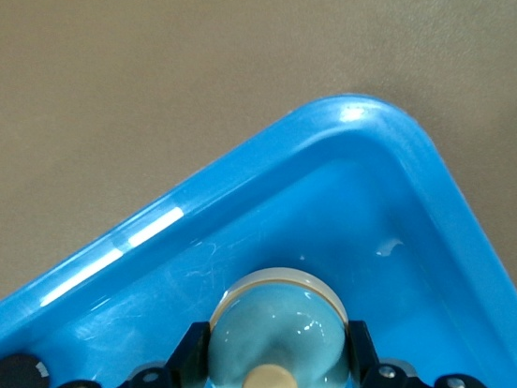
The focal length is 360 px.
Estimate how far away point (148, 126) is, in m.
0.17
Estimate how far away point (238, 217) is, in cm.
16.9
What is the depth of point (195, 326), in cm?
14.8
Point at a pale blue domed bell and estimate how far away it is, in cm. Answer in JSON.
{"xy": [281, 330], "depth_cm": 13.2}
